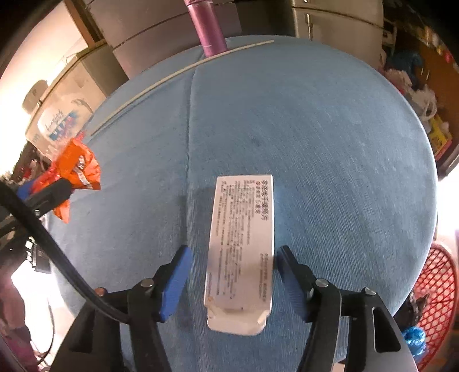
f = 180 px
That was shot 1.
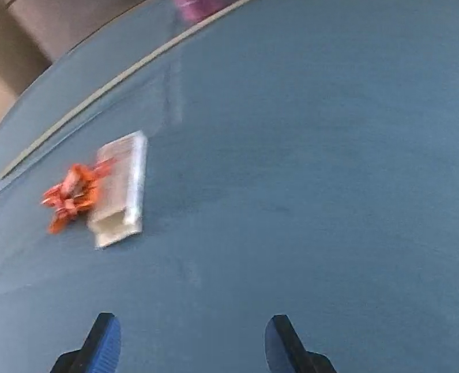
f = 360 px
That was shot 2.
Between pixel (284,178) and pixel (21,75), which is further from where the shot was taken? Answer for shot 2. pixel (21,75)
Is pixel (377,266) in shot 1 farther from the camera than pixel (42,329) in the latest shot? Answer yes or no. no
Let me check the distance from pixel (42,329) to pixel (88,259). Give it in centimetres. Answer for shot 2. about 7.4 cm
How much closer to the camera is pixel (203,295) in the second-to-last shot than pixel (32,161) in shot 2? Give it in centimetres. 30.6 cm
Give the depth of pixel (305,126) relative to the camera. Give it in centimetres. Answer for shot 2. about 28.5 cm
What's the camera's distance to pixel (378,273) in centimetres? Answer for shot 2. about 19.3 cm
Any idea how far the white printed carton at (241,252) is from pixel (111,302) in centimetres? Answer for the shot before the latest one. about 8.3 cm
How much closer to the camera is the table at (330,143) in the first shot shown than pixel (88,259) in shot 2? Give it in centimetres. 13.0 cm
